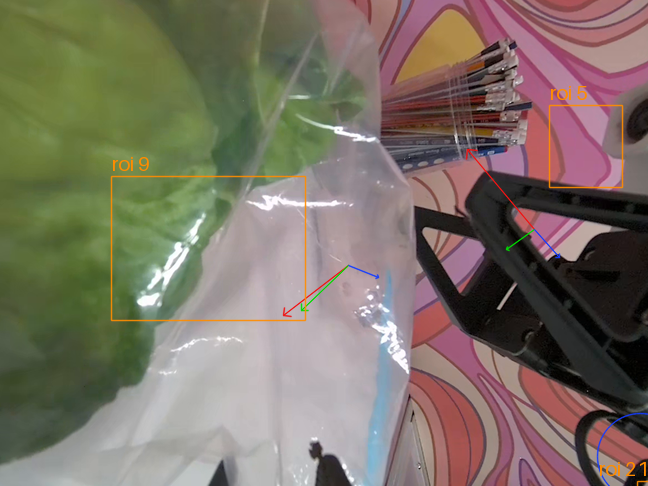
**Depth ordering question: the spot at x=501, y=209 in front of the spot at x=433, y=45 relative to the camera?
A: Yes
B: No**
A: Yes

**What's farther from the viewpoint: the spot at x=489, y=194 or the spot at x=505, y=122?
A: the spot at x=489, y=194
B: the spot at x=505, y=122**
B: the spot at x=505, y=122

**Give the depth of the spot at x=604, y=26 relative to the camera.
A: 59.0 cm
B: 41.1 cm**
B: 41.1 cm

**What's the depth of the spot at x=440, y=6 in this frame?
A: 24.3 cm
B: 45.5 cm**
B: 45.5 cm

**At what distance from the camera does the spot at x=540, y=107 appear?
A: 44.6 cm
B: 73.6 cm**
A: 44.6 cm

